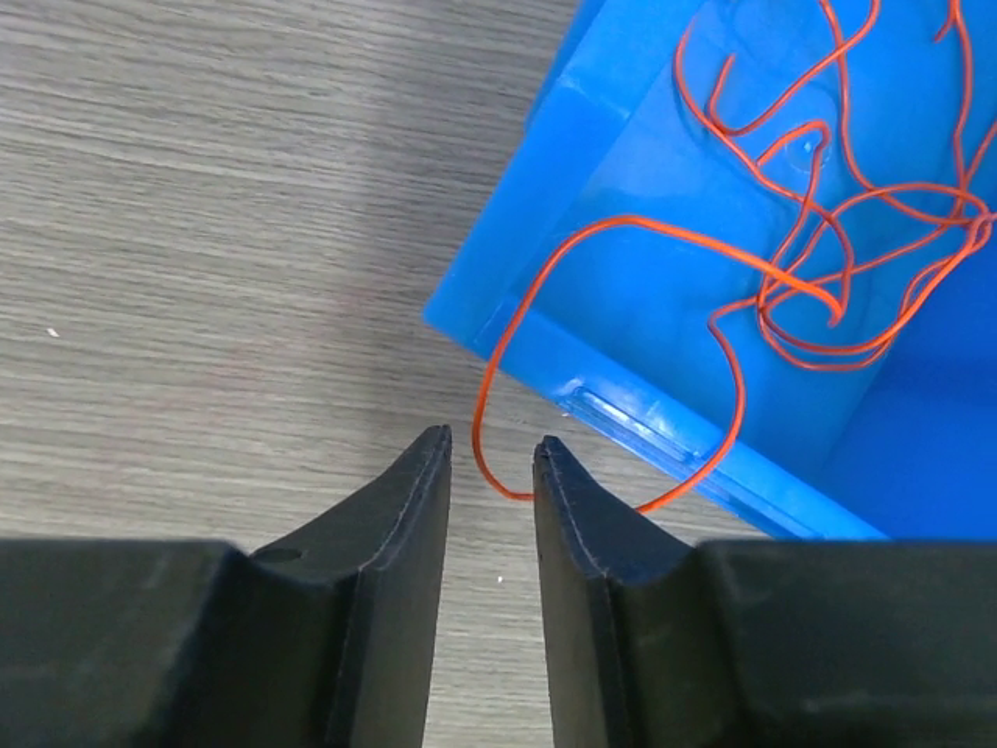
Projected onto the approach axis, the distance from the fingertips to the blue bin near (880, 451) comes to 1.8 centimetres.
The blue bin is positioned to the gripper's right.
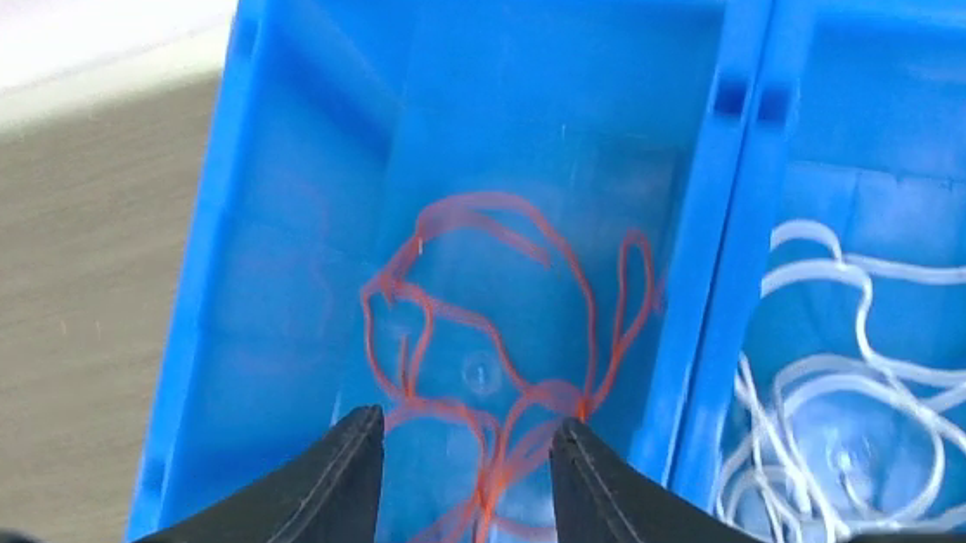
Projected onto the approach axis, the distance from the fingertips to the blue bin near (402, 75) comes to 16.1 centimetres.
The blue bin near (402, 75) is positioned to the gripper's left.
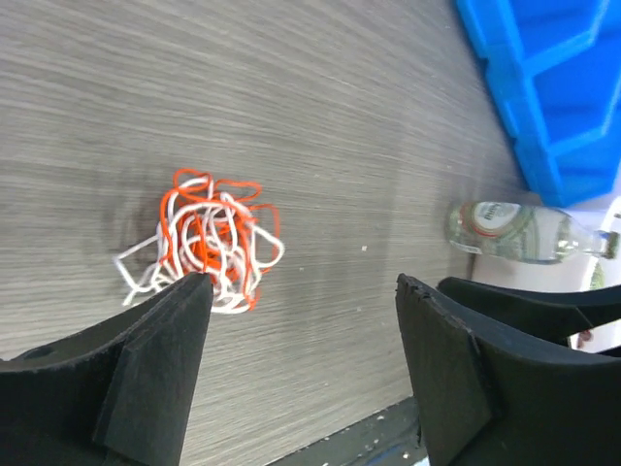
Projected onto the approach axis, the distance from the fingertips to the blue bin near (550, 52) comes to 33.4 centimetres.
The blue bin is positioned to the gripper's right.
